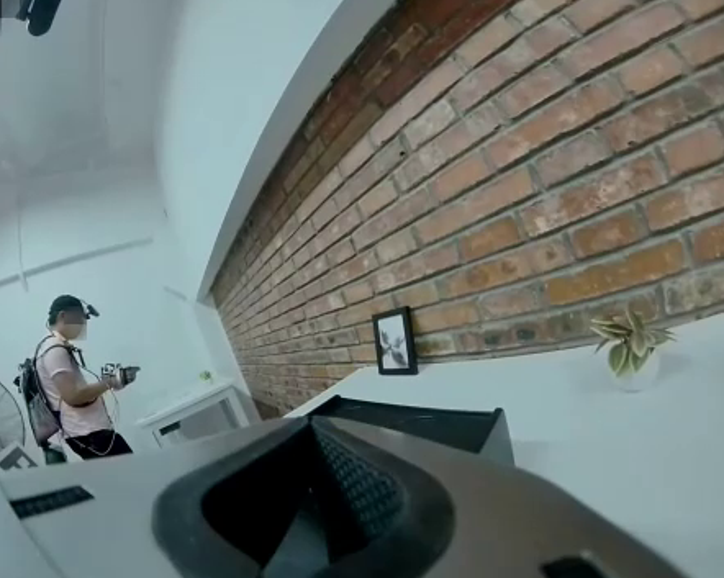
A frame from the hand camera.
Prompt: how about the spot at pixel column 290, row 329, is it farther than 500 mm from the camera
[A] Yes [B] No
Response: [A]

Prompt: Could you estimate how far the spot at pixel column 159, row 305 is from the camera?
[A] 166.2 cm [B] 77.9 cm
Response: [A]

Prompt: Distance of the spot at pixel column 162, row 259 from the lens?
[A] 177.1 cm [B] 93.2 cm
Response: [A]

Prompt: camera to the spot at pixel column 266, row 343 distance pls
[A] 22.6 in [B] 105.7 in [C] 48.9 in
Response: [C]

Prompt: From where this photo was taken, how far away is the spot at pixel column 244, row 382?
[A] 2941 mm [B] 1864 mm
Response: [B]

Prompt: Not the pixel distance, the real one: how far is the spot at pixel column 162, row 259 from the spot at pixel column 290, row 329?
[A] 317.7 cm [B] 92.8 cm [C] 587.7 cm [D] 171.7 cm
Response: [D]

